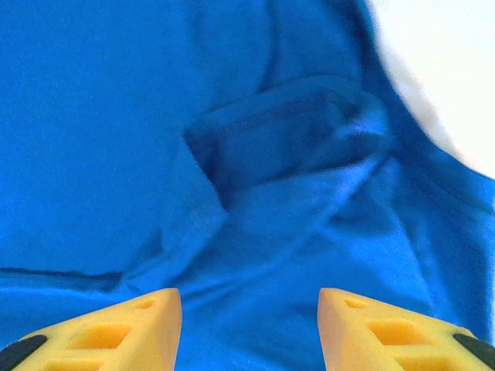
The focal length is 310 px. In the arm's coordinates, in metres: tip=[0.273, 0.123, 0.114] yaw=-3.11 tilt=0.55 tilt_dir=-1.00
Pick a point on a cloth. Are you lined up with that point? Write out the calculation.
Cloth: at (227, 152)
Where the gripper would land: (293, 251)
Error right in the image ~ -0.042 m
Error up in the image ~ 0.059 m
Image right, in the arm's axes = (cos(yaw), sin(yaw)) = (cos(-3.11), sin(-3.11)) = (-1.000, -0.032)
Image up, in the arm's axes = (-sin(yaw), cos(yaw)) = (0.032, -1.000)
Move = error right * image right + error up * image up = -0.042 * (-1.000, -0.032) + 0.059 * (0.032, -1.000) = (0.044, -0.058) m
Target = tip + move = (0.273, 0.123) + (0.044, -0.058) = (0.317, 0.065) m
Length of the move = sqrt(0.044**2 + (-0.058)**2) = 0.073 m
Lined up (within 0.02 m)? 0.073 >= 0.02, so no
